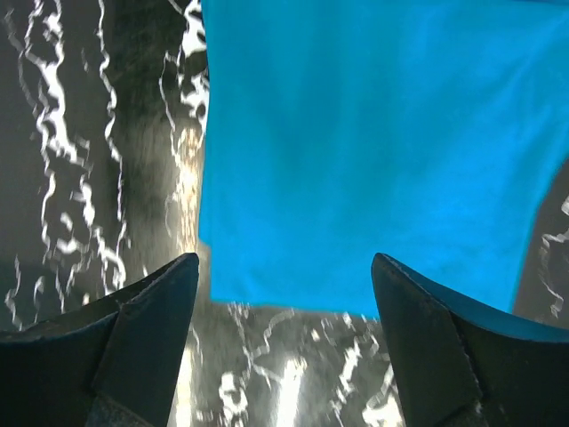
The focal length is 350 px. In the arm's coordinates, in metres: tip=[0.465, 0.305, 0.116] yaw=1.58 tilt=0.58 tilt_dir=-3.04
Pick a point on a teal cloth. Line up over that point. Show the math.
Teal cloth: at (397, 128)
Where the gripper would land: (292, 213)
Error right in the picture ≈ 0.062 m
Error up in the picture ≈ 0.051 m
Picture right, in the arm's axes = (cos(yaw), sin(yaw)) = (cos(1.58), sin(1.58)) = (-0.009, 1.000)
Picture up, in the arm's axes = (-sin(yaw), cos(yaw)) = (-1.000, -0.009)
Move = error right × picture right + error up × picture up = 0.062 × (-0.009, 1.000) + 0.051 × (-1.000, -0.009) = (-0.052, 0.062) m
Goal = tip + move = (0.465, 0.305) + (-0.052, 0.062) = (0.413, 0.367) m
Length of the move = √((-0.052)² + 0.062²) = 0.081 m
Lined up before moving (within 0.02 m)? 0.081 ≥ 0.02, so no
